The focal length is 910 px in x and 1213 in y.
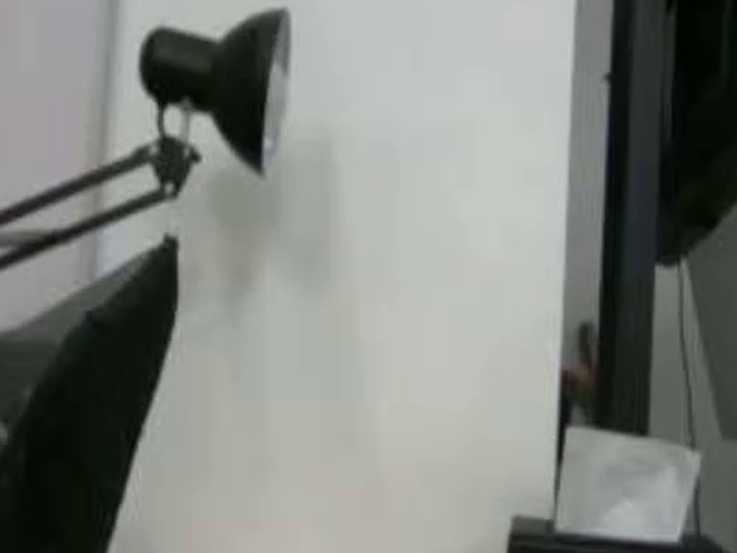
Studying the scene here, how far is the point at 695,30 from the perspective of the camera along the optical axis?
115.6cm

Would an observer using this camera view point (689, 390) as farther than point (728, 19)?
Yes

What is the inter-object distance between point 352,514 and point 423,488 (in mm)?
80

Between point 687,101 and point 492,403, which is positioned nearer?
point 492,403

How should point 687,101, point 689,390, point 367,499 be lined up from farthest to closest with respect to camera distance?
point 689,390
point 687,101
point 367,499

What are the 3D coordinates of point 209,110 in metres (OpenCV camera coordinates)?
(-0.150, -0.118, 0.887)

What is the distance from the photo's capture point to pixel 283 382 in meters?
1.01

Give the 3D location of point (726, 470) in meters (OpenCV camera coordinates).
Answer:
(1.155, 0.468, 2.831)

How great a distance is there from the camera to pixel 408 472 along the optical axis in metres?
0.97

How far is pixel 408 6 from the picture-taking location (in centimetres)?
102.1

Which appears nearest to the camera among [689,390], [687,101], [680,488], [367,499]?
[680,488]

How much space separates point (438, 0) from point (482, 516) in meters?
0.43

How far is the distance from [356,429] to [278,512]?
110mm

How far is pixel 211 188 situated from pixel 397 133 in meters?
0.22

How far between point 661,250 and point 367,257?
56.3cm

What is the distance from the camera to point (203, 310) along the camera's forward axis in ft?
3.42

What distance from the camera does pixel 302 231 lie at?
3.366ft

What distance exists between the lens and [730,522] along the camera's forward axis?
281.8 cm

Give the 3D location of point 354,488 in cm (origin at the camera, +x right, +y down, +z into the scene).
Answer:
(-1.4, 17.2, 98.4)

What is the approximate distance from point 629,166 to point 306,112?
38.6cm

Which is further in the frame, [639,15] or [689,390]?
[689,390]

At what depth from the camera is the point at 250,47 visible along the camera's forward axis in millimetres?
863

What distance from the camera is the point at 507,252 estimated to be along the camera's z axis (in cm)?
97.4
